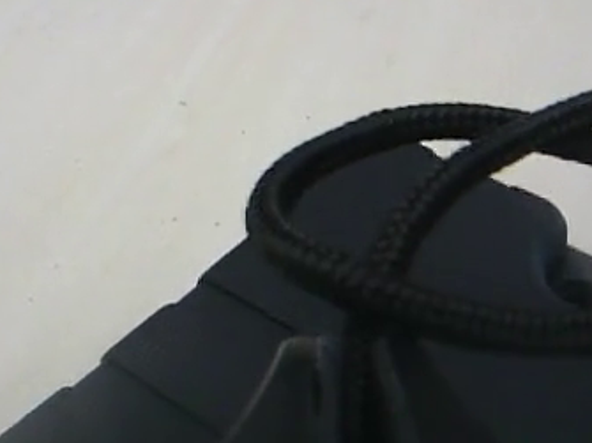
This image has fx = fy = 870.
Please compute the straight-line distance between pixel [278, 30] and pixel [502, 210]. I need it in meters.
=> 0.238 m
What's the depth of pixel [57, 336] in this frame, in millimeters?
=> 318 mm
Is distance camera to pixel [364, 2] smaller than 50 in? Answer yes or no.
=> Yes
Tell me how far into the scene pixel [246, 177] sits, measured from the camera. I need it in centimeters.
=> 38.3 cm
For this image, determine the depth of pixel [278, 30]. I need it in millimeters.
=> 478 mm
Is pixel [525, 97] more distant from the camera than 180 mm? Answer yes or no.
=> Yes
